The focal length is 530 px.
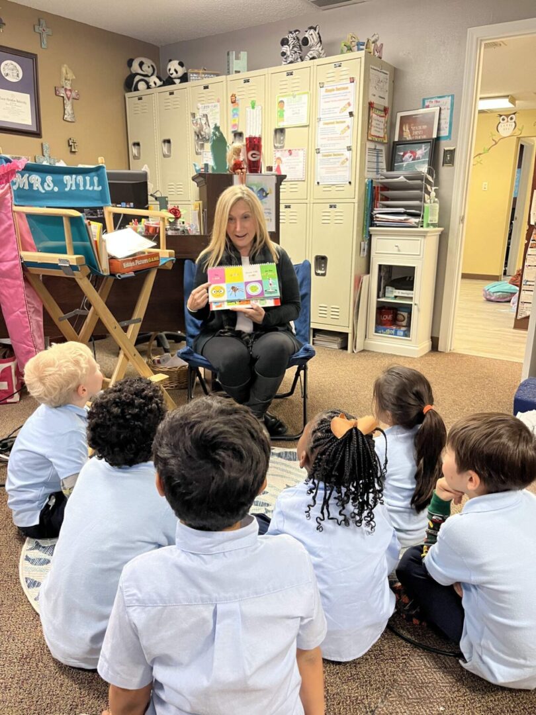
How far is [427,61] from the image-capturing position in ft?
12.8

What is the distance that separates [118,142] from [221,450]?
5329 millimetres

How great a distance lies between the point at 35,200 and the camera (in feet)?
8.42

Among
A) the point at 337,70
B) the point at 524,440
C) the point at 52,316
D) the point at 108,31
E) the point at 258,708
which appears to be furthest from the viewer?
the point at 108,31

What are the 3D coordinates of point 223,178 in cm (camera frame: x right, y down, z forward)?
(-25, -103, 307)

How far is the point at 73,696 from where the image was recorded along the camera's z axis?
1.18 m

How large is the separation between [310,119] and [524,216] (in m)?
5.93

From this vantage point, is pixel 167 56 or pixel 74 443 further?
pixel 167 56

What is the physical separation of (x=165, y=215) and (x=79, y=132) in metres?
2.92

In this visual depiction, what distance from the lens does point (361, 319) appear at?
13.8 feet

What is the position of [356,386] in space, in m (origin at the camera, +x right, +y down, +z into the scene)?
(0.55, 0.18, 3.30)

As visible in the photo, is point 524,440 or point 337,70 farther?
point 337,70

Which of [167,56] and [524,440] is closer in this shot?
[524,440]

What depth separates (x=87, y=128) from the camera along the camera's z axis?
5043 mm

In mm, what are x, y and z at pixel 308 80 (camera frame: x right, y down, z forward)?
(304, -2071, 3990)

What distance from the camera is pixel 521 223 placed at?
28.4 feet

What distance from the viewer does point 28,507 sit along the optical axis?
5.41ft

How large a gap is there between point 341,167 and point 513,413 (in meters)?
2.26

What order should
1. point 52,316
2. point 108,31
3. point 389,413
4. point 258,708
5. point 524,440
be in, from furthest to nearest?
point 108,31 > point 52,316 > point 389,413 > point 524,440 > point 258,708

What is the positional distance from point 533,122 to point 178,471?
922 centimetres

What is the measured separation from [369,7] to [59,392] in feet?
13.0

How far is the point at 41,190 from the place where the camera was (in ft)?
8.43

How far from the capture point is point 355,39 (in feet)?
12.7
